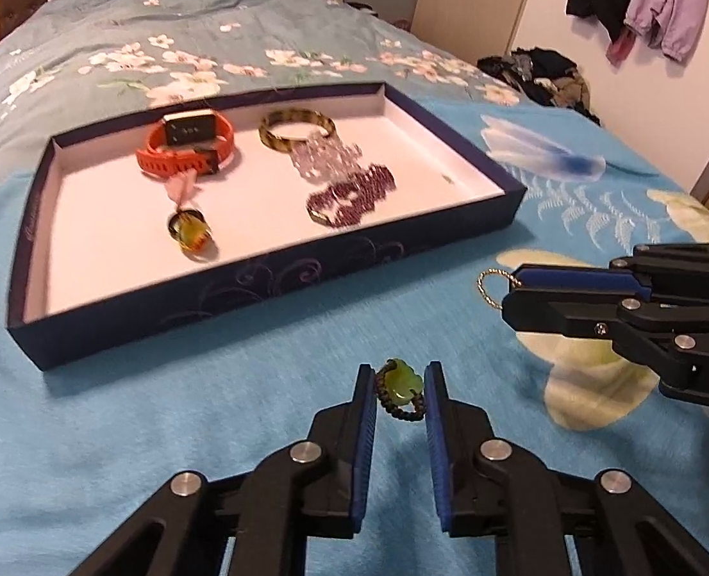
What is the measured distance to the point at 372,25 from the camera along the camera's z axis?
3.354 ft

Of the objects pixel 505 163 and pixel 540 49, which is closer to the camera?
pixel 505 163

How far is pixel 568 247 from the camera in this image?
24.8 centimetres

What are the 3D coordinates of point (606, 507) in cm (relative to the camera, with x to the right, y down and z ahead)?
(4.6, 4.3, 5.5)

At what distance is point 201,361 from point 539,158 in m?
0.340

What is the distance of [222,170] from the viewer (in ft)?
0.823

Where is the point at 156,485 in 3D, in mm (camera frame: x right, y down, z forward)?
(-76, 73, 120)

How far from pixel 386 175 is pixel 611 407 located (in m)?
0.202

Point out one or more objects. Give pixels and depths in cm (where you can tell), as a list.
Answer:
- white floor [258,220]: 22.3 cm
- clear bead bracelet [325,157]
- orange watch [188,144]
- dark cord [401,390]
- blue bedspread [136,375]: 14.9 cm
- purple bead bracelet [351,196]

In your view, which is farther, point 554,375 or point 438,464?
point 554,375

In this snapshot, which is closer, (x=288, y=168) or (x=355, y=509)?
(x=355, y=509)

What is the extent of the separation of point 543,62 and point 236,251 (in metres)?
1.724

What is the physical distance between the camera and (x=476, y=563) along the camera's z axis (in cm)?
11.4

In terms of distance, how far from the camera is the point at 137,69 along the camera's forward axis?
19.19 inches

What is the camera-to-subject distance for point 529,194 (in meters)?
0.289

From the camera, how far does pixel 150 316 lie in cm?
15.4

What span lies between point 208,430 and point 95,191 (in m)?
0.188

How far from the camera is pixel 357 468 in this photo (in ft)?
0.259
